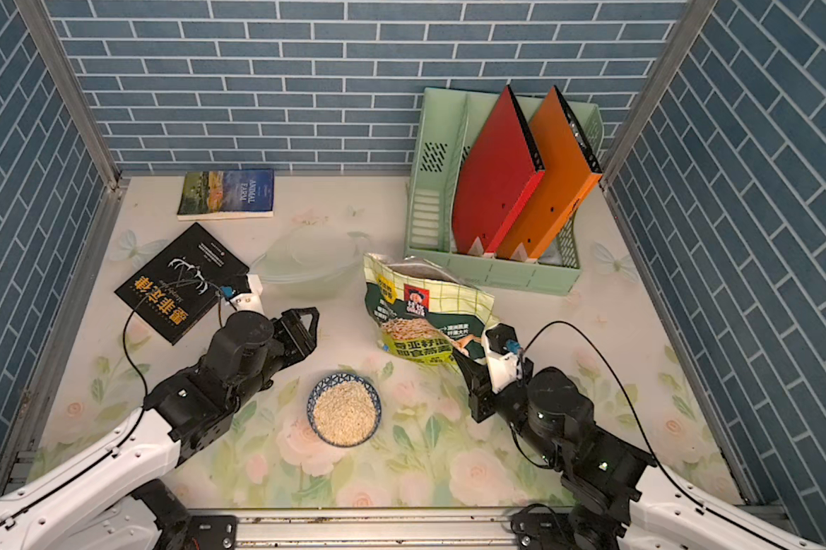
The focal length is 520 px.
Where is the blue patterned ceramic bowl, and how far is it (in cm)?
(344, 410), 81.0 cm
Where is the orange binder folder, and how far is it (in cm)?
(564, 154), 87.8 cm
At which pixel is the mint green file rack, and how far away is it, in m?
(449, 118), 1.041 m
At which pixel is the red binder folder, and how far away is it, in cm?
(506, 157), 82.9 cm
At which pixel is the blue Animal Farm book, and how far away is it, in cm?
(205, 193), 118.0 cm
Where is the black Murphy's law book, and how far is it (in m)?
(174, 290), 0.987 m
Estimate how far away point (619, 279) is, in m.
1.062
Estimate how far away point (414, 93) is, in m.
1.096
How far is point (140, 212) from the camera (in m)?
1.165
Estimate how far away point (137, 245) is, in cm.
109.9
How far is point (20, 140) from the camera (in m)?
0.925
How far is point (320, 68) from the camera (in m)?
1.049
